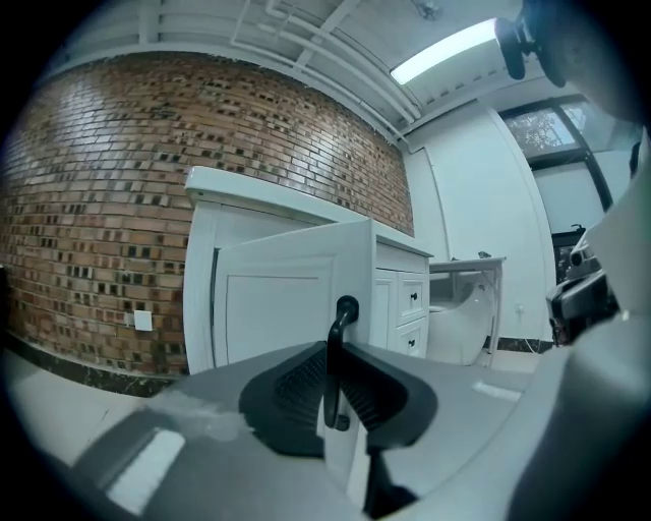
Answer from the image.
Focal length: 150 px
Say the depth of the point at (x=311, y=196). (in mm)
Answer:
~329 mm.
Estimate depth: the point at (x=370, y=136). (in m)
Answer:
~1.38 m.
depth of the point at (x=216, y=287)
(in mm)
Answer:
~239 mm.
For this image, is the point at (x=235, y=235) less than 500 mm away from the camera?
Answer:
Yes.
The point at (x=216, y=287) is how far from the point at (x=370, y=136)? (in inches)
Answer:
~76 in.
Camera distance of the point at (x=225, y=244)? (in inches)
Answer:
~10 in.
